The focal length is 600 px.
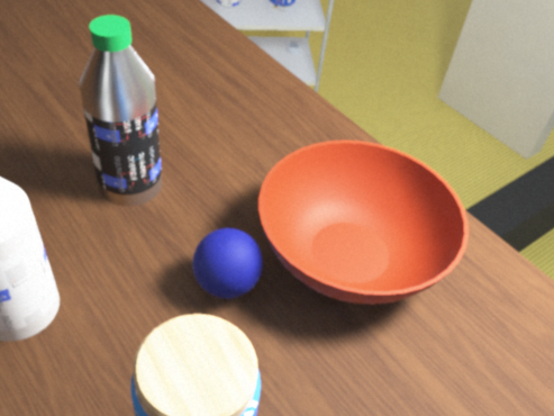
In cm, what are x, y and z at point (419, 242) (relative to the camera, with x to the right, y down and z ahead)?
(12.5, 3.1, 53.6)

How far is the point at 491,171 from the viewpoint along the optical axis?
206.7 centimetres

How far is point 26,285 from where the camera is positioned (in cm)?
41.5

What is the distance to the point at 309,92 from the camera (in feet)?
2.304

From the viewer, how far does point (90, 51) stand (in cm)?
72.2

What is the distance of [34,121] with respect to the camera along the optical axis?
625 millimetres

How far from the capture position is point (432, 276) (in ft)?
1.605

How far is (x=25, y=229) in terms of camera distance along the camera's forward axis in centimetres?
39.2

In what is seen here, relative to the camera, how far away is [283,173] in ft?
1.753

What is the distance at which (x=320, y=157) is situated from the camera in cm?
55.6
